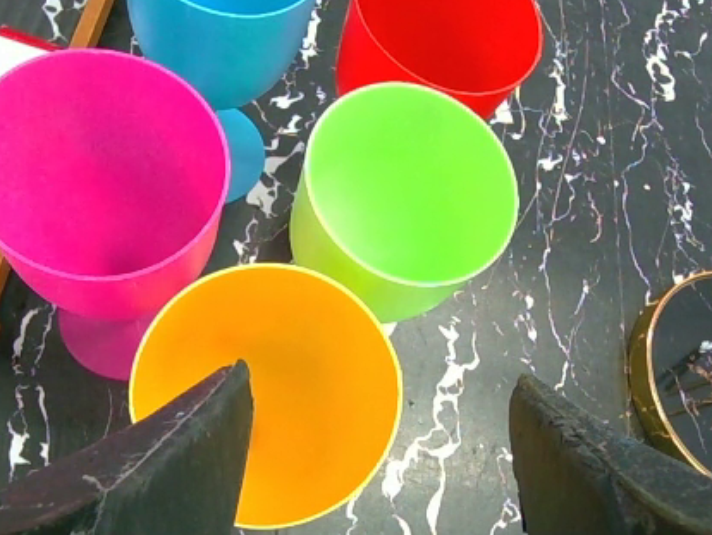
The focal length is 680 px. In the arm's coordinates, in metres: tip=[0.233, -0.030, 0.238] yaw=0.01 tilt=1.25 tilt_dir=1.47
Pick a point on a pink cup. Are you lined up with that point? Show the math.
Pink cup: pixel (93, 159)
Where the gripper would land if lowered vertically: (288, 458)
Gap right in the image ≈ -0.085 m
Gap up in the image ≈ 0.113 m
Image right, in the arm's axes = (cos(yaw), sin(yaw)) = (cos(0.01), sin(0.01)) = (1.000, 0.010)
Image up, in the arm's axes = (-sin(yaw), cos(yaw)) = (-0.010, 1.000)
Move = gap right × image right + gap up × image up = -0.085 × (1.000, 0.010) + 0.113 × (-0.010, 1.000) = (-0.086, 0.112) m
New position = tip + move = (0.233, -0.030) + (-0.086, 0.112) = (0.147, 0.082) m
Distance to move = √((-0.086)² + 0.112²) = 0.141 m
Lined up (within 0.02 m)? 0.141 ≥ 0.02, so no
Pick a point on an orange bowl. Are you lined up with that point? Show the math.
Orange bowl: pixel (319, 356)
Where the gripper would land if lowered vertically: (288, 458)
Gap right in the image ≈ 0.007 m
Gap up in the image ≈ 0.037 m
Image right, in the arm's axes = (cos(yaw), sin(yaw)) = (cos(0.01), sin(0.01)) = (1.000, 0.010)
Image up, in the arm's axes = (-sin(yaw), cos(yaw)) = (-0.010, 1.000)
Move = gap right × image right + gap up × image up = 0.007 × (1.000, 0.010) + 0.037 × (-0.010, 1.000) = (0.007, 0.037) m
New position = tip + move = (0.233, -0.030) + (0.007, 0.037) = (0.240, 0.007) m
Distance to move = √(0.007² + 0.037²) = 0.038 m
Lined up (within 0.02 m)? 0.038 ≥ 0.02, so no
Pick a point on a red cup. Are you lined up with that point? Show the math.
Red cup: pixel (444, 18)
Where the gripper would land if lowered vertically: (288, 458)
Gap right in the image ≈ 0.060 m
Gap up in the image ≈ 0.209 m
Image right, in the arm's axes = (cos(yaw), sin(yaw)) = (cos(0.01), sin(0.01)) = (1.000, 0.010)
Image up, in the arm's axes = (-sin(yaw), cos(yaw)) = (-0.010, 1.000)
Move = gap right × image right + gap up × image up = 0.060 × (1.000, 0.010) + 0.209 × (-0.010, 1.000) = (0.058, 0.210) m
New position = tip + move = (0.233, -0.030) + (0.058, 0.210) = (0.291, 0.180) m
Distance to move = √(0.058² + 0.210²) = 0.218 m
Lined up (within 0.02 m)? 0.218 ≥ 0.02, so no
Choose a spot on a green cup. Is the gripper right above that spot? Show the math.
Green cup: pixel (406, 203)
Where the gripper would land if lowered vertically: (288, 458)
Gap right in the image ≈ 0.046 m
Gap up in the image ≈ 0.115 m
Image right, in the arm's axes = (cos(yaw), sin(yaw)) = (cos(0.01), sin(0.01)) = (1.000, 0.010)
Image up, in the arm's axes = (-sin(yaw), cos(yaw)) = (-0.010, 1.000)
Move = gap right × image right + gap up × image up = 0.046 × (1.000, 0.010) + 0.115 × (-0.010, 1.000) = (0.045, 0.115) m
New position = tip + move = (0.233, -0.030) + (0.045, 0.115) = (0.278, 0.085) m
Distance to move = √(0.045² + 0.115²) = 0.123 m
Lined up (within 0.02 m)? 0.123 ≥ 0.02, so no
